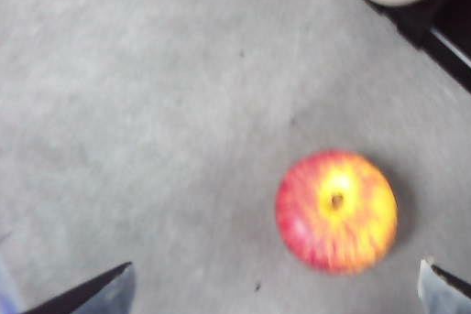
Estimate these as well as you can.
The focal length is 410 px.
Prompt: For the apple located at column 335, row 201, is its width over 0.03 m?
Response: Yes.

